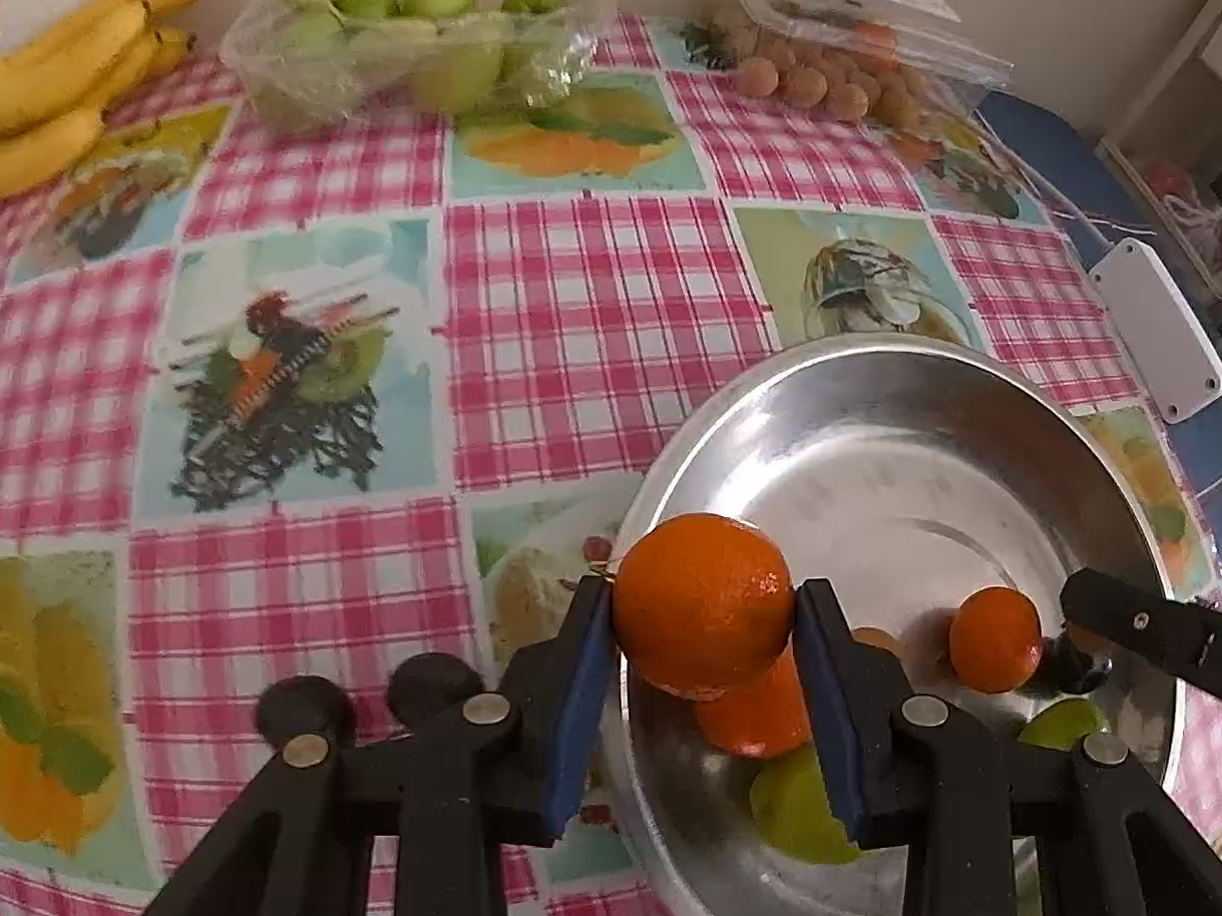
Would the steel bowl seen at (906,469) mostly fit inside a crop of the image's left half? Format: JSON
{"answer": "no"}
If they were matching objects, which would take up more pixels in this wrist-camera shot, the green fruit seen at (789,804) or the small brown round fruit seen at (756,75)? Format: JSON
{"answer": "the green fruit"}
